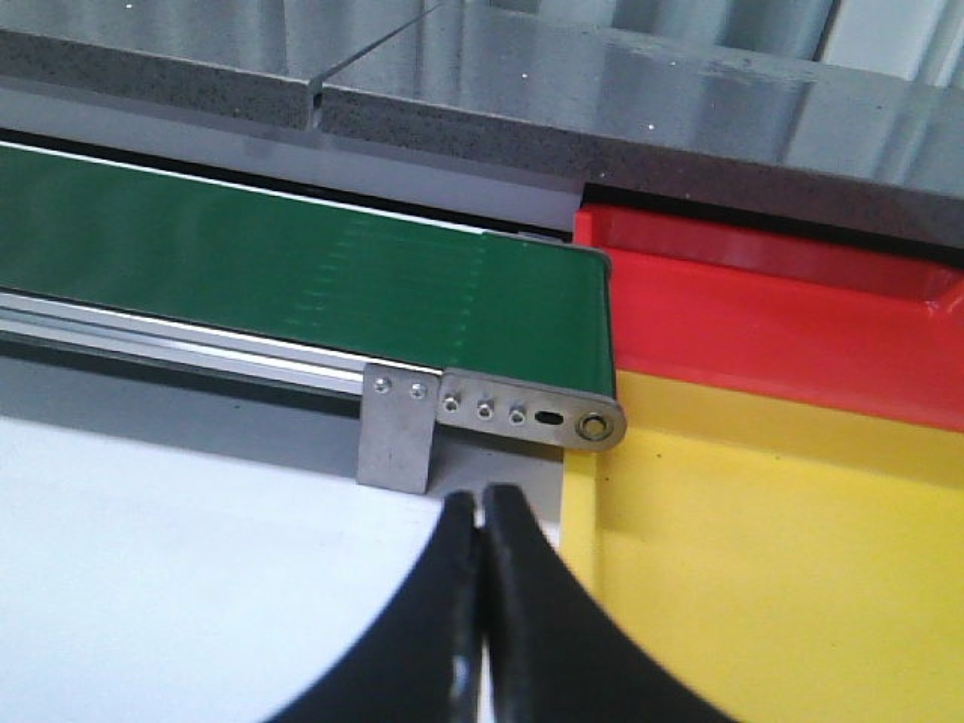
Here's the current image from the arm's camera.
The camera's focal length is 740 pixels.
Are my finger tips less than 200 millimetres off from the yellow tray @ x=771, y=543?
[a] Yes
[b] No
=> [b]
